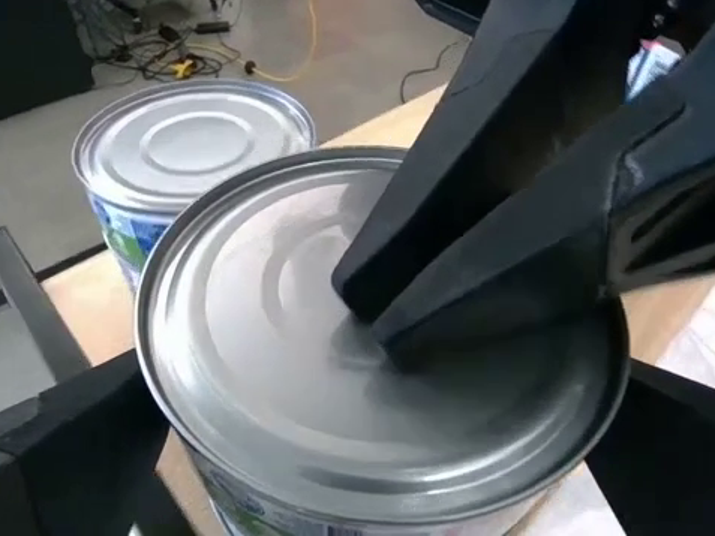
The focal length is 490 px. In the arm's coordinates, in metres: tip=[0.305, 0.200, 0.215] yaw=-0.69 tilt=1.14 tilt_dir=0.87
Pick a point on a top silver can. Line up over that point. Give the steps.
Top silver can: pixel (363, 373)
Going straight down, the gripper lands at: (368, 356)
Error right in the image ≈ -0.004 m
Error up in the image ≈ -0.022 m
Image right, in the arm's axes = (cos(yaw), sin(yaw)) = (cos(-0.69), sin(-0.69)) = (0.771, -0.637)
Image up, in the arm's axes = (-sin(yaw), cos(yaw)) = (0.637, 0.771)
Move = error right × image right + error up × image up = -0.004 × (0.771, -0.637) + (-0.022) × (0.637, 0.771) = (-0.017, -0.014) m
Target = tip + move = (0.305, 0.200) + (-0.017, -0.014) = (0.288, 0.186) m
Length of the move = √((-0.017)² + (-0.014)²) = 0.022 m
Lined up to begin with (within 0.02 m)? 0.022 ≥ 0.02, so no
